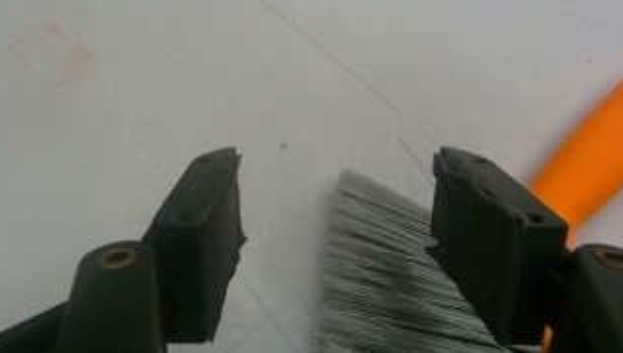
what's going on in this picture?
a black two-jawed gripper is over a pale, marked surface, with grey bristles and an orange handle in view.
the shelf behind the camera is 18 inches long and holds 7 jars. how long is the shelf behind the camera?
the shelf is 18 inches long.
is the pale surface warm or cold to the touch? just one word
unknown
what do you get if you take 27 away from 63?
63 minus 27 is 36.
What depth would a depth sensor at the camera report for the point at x=300, y=352? Reply in plain English.
From where the picture was taken, the point at x=300, y=352 is about 0.140 meters away.
Which is nearer to us in this shot, the point at x=107, y=77 or the orange handle near x=610, y=152? Reply in plain English.
Weighing the point at x=107, y=77 against the orange handle near x=610, y=152 for camera distance, the nearer is the orange handle near x=610, y=152.
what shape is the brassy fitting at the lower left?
a round ring
closer one? the point at x=198, y=324 / the grey bristles near x=395, y=306
Reply in plain English.
Of the point at x=198, y=324 and the grey bristles near x=395, y=306, the shallower in depth is the point at x=198, y=324.
